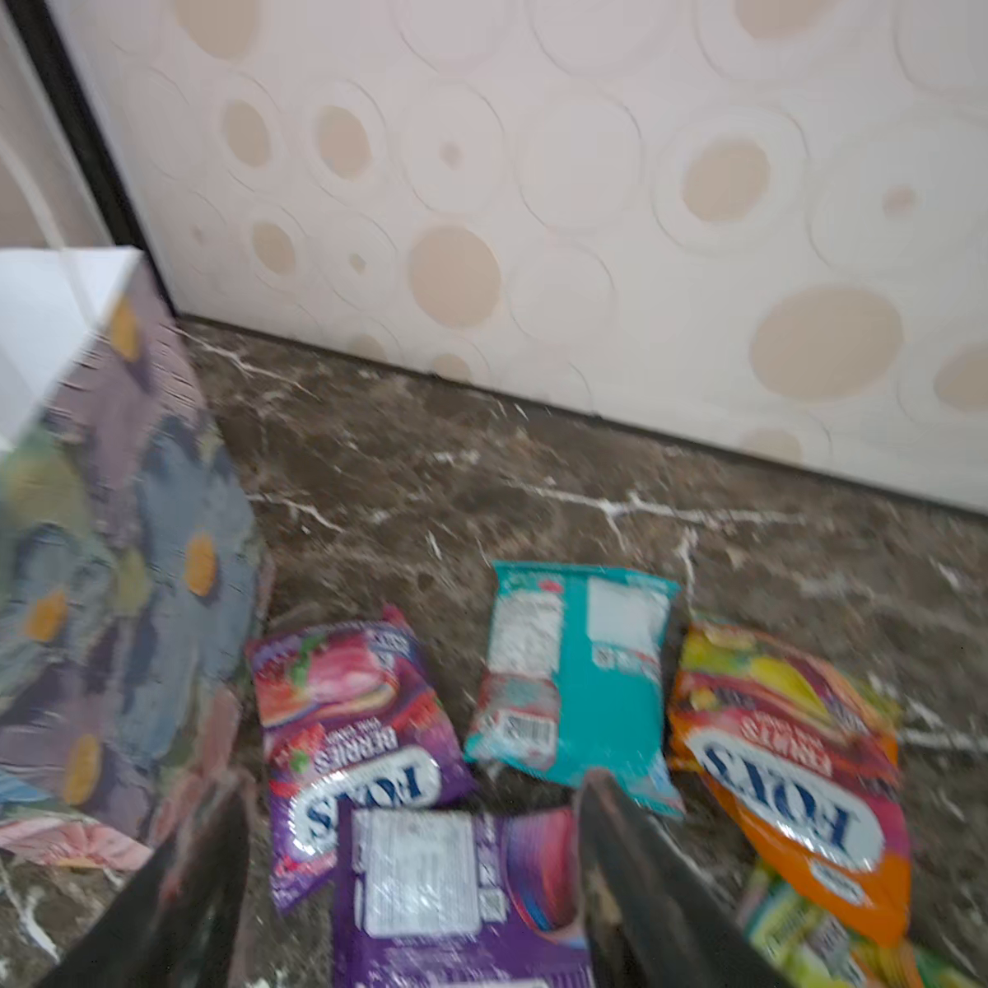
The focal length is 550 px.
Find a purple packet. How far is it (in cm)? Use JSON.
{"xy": [459, 903], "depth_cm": 29.1}
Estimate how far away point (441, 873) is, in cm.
30.0
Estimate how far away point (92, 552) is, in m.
0.236
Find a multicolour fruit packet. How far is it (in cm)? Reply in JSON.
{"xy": [360, 735], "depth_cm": 35.3}
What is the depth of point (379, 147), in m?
0.516
